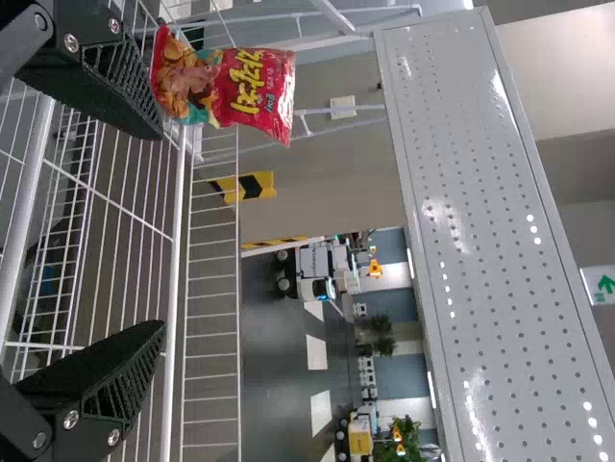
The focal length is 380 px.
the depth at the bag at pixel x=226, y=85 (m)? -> 0.552
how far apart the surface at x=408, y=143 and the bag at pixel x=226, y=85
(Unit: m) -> 0.281
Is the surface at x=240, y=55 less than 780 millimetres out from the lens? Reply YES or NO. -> YES
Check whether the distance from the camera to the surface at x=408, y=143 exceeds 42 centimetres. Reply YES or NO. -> YES
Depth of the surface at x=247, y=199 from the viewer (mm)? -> 1864
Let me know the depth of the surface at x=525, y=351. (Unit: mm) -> 445
